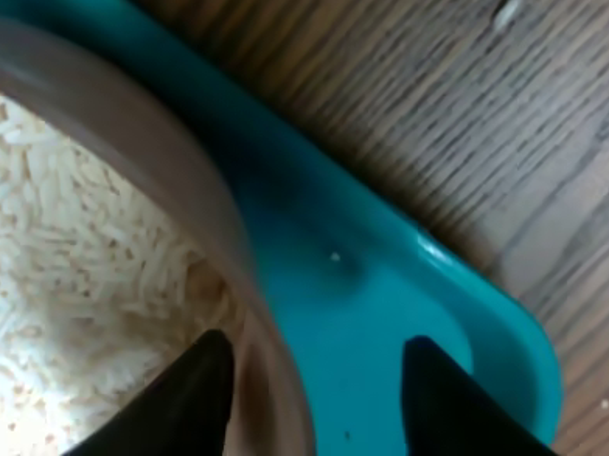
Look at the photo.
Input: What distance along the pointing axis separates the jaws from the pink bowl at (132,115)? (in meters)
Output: 0.006
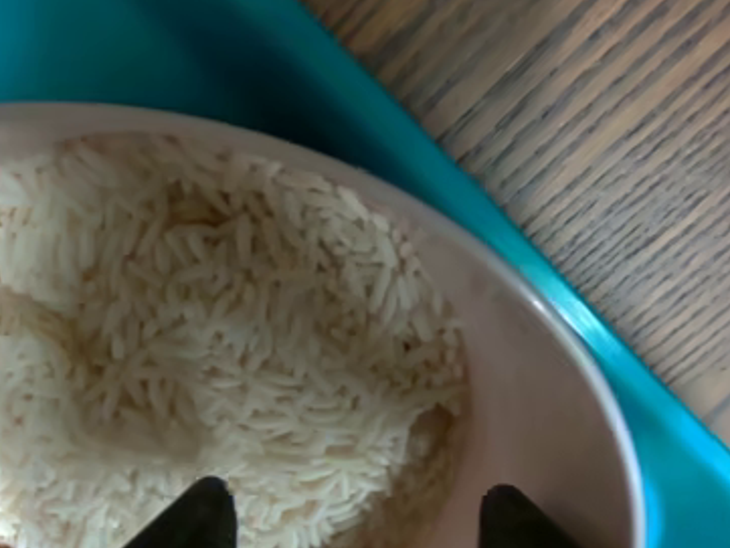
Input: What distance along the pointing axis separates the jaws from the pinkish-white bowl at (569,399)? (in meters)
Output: 0.006
